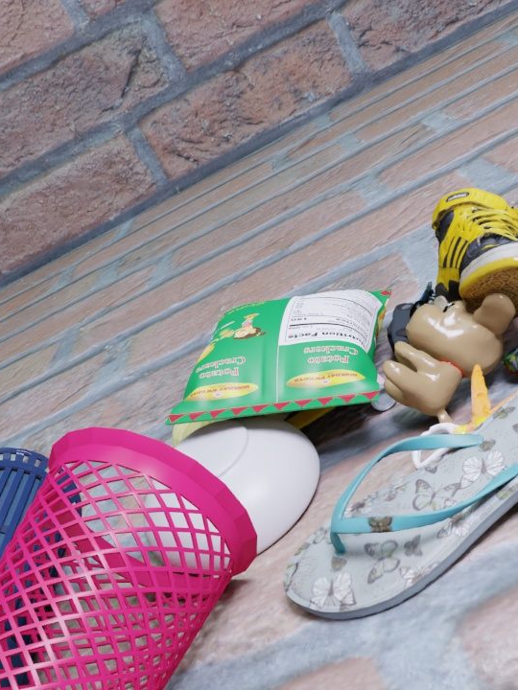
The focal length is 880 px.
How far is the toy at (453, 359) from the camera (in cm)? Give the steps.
Opposite edges: (498, 293), (426, 415)
Actual span ≈ 12.5 cm
Span in the image = √((498 - 426)² + (415 - 293)²) = 142 px
Distance = focal length · actual span / span in the image = 880 · 12.5 / 142 = 77.5 cm
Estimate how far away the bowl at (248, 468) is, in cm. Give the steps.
Opposite edges: (200, 429), (283, 535)
Actual span ≈ 12.4 cm
Span in the image = √((283 - 200)² + (535 - 429)²) = 135 px
Distance = focal length · actual span / span in the image = 880 · 12.4 / 135 = 80.8 cm
